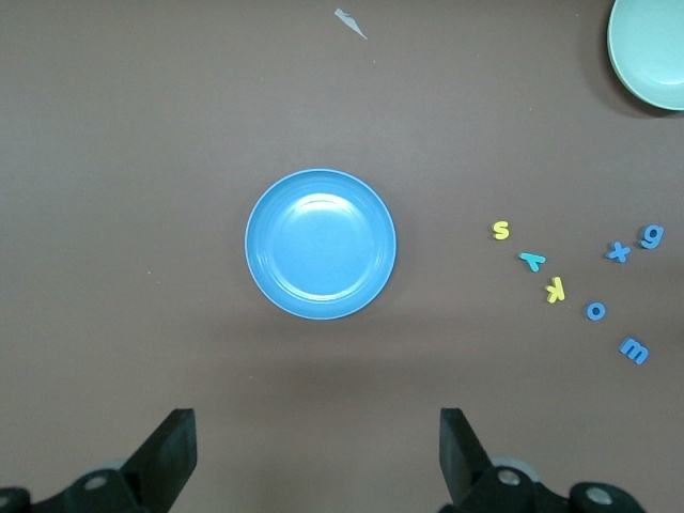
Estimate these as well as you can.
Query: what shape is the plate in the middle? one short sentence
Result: The plate is round.
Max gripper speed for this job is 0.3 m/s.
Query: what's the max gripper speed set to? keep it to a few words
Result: 0.3 m/s
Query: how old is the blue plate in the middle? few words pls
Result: can't tell from the photo
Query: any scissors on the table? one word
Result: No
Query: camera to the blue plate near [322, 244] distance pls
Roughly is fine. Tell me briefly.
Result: I'd estimate 560 mm.
